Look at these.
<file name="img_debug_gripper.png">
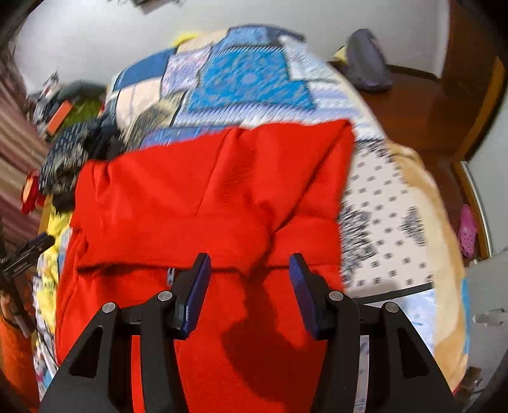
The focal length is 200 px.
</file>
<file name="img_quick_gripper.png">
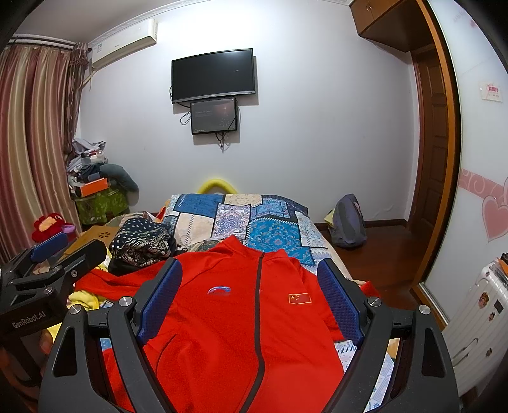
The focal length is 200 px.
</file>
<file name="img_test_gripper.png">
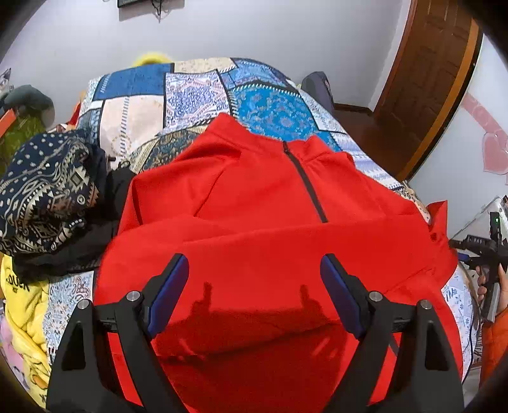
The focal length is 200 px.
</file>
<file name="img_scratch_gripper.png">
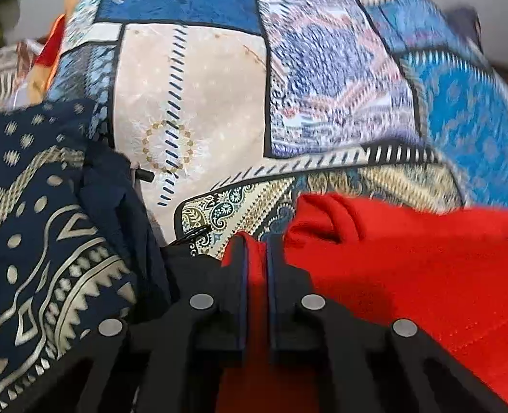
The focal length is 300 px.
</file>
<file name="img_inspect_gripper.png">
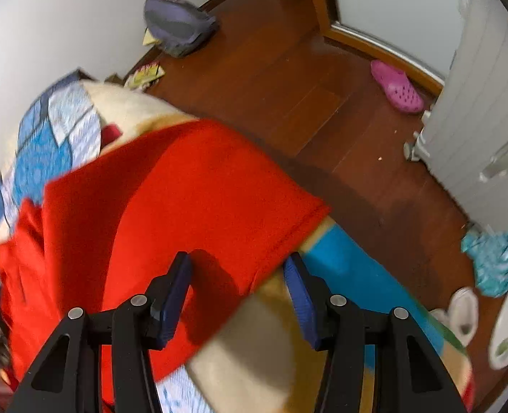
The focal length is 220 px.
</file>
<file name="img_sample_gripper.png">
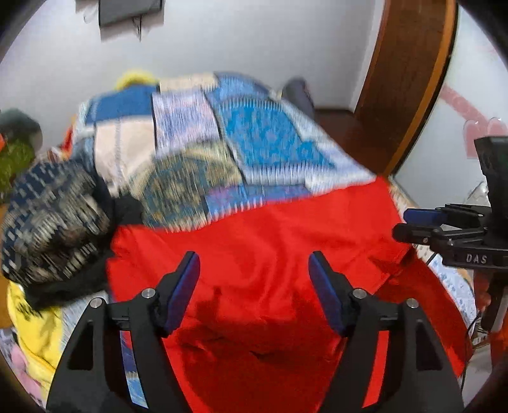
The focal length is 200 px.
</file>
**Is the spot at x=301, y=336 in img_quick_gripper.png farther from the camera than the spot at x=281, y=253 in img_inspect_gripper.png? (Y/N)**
Y

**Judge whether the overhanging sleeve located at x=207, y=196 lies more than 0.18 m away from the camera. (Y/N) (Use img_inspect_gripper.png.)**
N

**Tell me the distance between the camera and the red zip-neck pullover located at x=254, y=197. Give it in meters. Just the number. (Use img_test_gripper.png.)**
0.242

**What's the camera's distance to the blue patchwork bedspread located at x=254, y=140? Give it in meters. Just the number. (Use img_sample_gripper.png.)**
0.447

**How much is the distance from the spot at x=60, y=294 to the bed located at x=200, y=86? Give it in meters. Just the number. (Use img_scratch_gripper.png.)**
0.246

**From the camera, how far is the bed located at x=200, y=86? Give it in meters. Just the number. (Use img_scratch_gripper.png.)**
0.281

